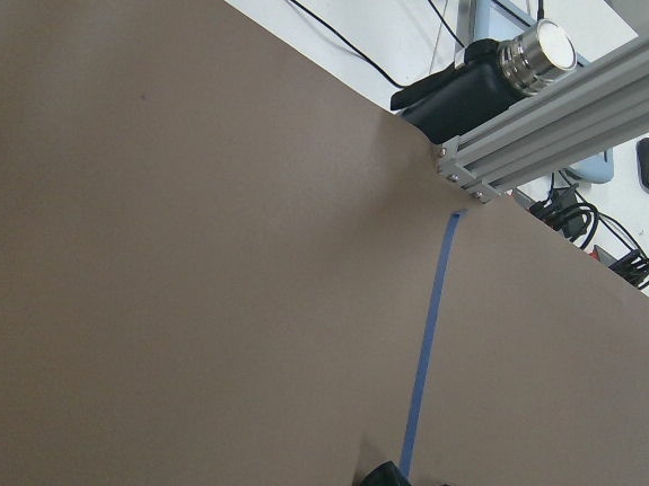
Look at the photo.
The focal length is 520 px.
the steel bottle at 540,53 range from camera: 41.9 cm
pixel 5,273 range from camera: 28.4 cm
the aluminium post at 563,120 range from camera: 39.6 cm
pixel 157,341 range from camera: 31.8 cm
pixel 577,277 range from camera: 56.7 cm
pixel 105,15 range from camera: 35.6 cm
